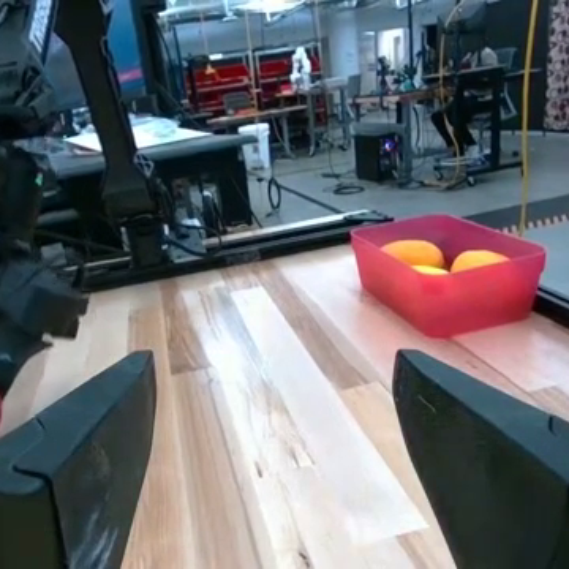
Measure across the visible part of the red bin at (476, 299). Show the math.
Actual span ~ 18.5 cm
Edges: (366, 290), (544, 254)
Apparent span = sqrt((544 - 366)**2 + (290 - 254)**2) = 182 px
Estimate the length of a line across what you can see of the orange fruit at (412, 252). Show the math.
Actual span ~ 6.5 cm
Edges: (384, 251), (443, 255)
Apparent span = sqrt((443 - 384)**2 + (255 - 251)**2) = 59 px
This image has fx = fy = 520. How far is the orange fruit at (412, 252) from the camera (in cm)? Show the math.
Distance = focal length * actual span / apparent span = 520 * 6.5 / 59 = 57.3 cm
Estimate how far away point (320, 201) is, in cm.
449.3
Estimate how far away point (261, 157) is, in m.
5.363
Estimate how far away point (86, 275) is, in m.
0.770
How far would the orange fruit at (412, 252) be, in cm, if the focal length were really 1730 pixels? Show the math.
Distance = focal length * actual span / apparent span = 1730 * 6.5 / 59 = 190.6 cm
